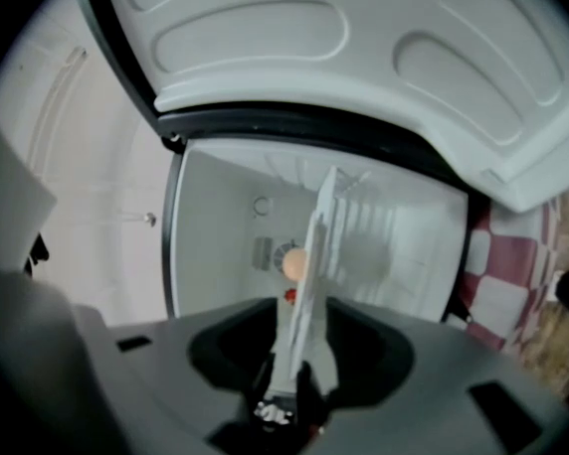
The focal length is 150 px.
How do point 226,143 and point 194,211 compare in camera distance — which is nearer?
point 226,143

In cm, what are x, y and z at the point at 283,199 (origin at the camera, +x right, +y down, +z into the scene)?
(-0.4, -6.8, 35.6)

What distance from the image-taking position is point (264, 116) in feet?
0.332

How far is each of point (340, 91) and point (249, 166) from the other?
0.173 metres

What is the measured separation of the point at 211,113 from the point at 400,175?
205 millimetres

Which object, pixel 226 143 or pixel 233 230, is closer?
pixel 226 143

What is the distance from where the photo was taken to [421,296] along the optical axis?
18.5 cm

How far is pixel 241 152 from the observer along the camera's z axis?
175 millimetres

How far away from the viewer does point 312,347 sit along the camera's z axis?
0.280m

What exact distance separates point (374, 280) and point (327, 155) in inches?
13.56

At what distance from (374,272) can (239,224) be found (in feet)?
1.179

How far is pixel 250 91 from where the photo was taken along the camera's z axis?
8.0 centimetres

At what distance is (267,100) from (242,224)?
0.985 ft

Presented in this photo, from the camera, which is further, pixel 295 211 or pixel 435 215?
pixel 295 211

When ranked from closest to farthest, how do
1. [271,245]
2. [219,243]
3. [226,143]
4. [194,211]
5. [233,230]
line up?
[226,143]
[194,211]
[219,243]
[233,230]
[271,245]

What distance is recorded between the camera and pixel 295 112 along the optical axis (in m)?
0.092

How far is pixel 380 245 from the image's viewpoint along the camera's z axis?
33.1cm

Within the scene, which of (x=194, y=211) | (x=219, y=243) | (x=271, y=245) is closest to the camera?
(x=194, y=211)

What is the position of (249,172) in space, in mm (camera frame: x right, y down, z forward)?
(-62, -95, 250)

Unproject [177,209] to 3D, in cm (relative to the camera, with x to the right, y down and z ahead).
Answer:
(-14.0, -2.4, 17.6)

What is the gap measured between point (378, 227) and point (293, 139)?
30.9 cm

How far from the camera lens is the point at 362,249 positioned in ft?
1.121

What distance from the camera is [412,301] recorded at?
0.665 ft
